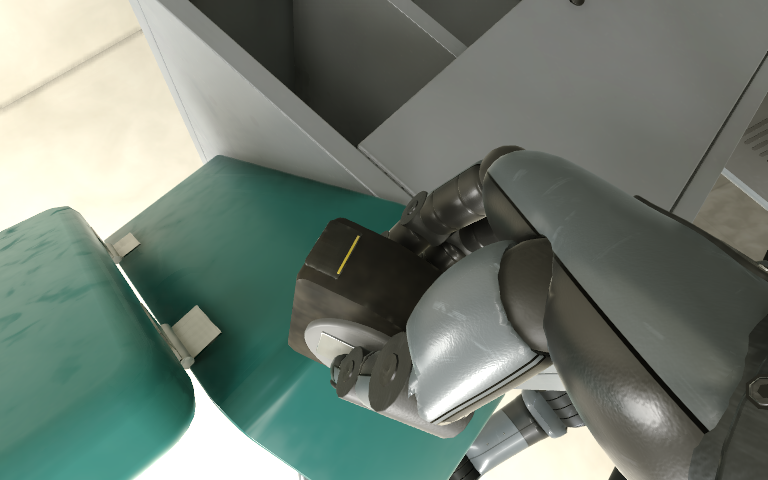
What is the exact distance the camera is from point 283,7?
60.4 cm

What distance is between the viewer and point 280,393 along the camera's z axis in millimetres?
271

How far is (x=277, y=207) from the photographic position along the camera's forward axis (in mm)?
421

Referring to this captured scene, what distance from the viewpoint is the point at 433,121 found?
1.330ft

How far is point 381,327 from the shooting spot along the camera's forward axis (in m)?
0.141

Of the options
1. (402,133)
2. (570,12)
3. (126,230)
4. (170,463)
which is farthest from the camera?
(170,463)

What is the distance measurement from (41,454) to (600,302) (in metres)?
0.242

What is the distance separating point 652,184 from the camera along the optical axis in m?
0.431

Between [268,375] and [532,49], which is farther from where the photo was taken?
[532,49]

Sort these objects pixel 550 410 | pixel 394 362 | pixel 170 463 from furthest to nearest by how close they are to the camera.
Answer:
pixel 170 463 > pixel 550 410 > pixel 394 362

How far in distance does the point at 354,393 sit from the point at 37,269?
0.368 metres

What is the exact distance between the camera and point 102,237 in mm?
2191

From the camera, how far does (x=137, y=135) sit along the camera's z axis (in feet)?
7.901

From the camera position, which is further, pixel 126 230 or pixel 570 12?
pixel 126 230

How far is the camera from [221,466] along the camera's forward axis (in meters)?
1.959

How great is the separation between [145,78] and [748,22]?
2873 millimetres

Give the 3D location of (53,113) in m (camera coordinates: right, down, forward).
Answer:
(-1.892, -0.724, 2.358)

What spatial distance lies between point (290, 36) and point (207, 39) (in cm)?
31.2

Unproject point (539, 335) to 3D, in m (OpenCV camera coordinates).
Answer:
(0.031, 0.019, 0.082)

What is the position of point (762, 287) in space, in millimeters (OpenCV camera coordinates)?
(56, 7, 61)

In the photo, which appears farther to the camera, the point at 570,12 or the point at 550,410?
the point at 550,410

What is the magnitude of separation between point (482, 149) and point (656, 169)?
0.646 ft

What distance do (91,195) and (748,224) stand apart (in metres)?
2.940
